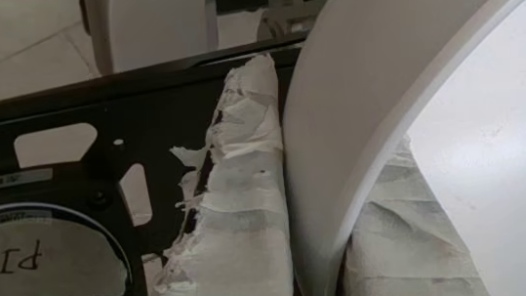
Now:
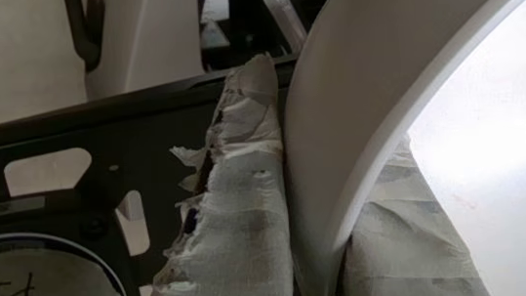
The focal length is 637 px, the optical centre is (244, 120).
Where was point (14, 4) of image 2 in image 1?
out of view
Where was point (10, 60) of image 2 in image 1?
out of view
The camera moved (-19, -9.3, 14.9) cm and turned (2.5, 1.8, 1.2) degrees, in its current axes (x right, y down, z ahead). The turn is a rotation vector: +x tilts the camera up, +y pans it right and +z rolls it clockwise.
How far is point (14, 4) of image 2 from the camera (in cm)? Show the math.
In image 1: out of view, so can't triangulate
Depth ≈ 87.1 cm
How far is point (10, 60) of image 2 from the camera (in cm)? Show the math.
In image 1: out of view, so can't triangulate
Depth ≈ 92.1 cm
